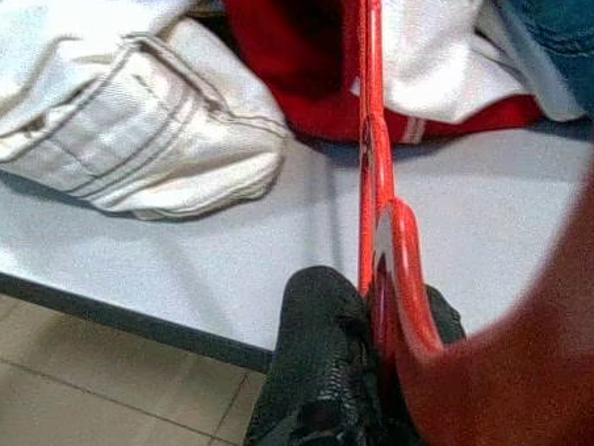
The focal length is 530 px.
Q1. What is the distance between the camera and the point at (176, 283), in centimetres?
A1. 19.5 centimetres from the camera.

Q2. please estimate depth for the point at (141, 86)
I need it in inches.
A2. 7.7 inches or so.

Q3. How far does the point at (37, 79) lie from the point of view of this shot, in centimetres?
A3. Close to 24.7 centimetres.

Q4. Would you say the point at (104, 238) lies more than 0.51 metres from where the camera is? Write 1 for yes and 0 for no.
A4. 0

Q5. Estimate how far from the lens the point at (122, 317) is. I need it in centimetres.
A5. Looks like 19.4 centimetres.

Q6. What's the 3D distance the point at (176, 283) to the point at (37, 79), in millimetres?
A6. Roughly 124 millimetres in a straight line.

